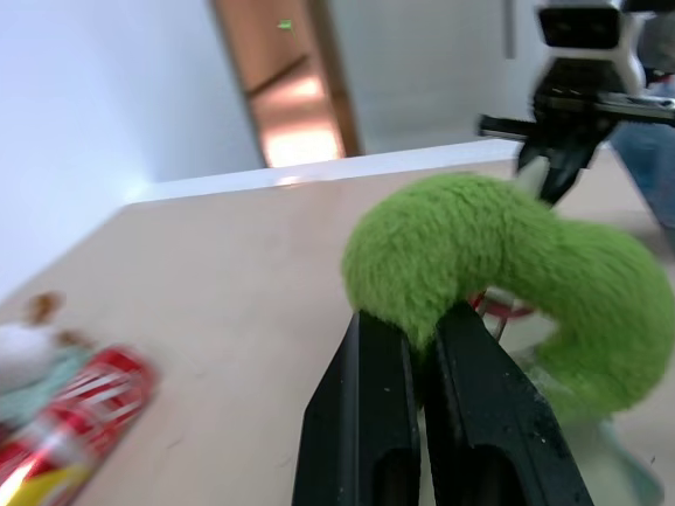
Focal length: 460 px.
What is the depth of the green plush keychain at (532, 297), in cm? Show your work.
True size ≈ 6.0 cm
Endpoints: (367, 213), (666, 365)
Size in pixels = √((666 - 367)² + (365 - 213)²) = 335 px
Depth = focal length × true size / size in pixels = 460 × 6.0 / 335 = 8.2 cm
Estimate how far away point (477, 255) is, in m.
0.079
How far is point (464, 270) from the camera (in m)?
0.078
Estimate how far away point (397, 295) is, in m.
0.075
